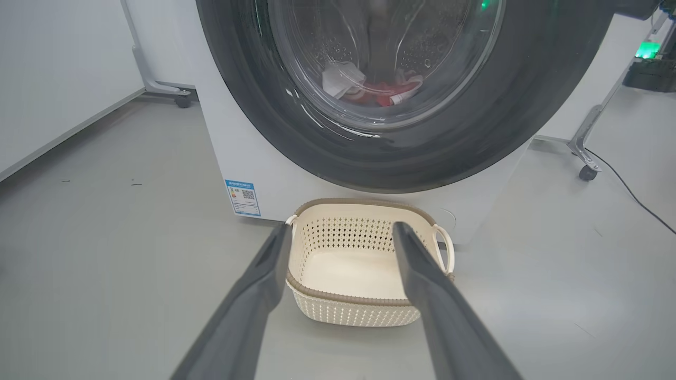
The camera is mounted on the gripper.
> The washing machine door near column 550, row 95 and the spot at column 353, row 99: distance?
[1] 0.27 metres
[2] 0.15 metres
1
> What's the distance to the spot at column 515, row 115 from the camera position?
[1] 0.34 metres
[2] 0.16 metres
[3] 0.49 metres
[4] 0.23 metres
1
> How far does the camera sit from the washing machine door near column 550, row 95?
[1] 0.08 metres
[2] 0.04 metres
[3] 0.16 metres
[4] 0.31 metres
4
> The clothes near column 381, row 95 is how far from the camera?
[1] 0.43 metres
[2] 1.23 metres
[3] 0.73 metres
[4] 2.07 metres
1
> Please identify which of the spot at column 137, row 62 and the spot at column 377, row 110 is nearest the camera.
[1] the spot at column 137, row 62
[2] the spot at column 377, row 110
2
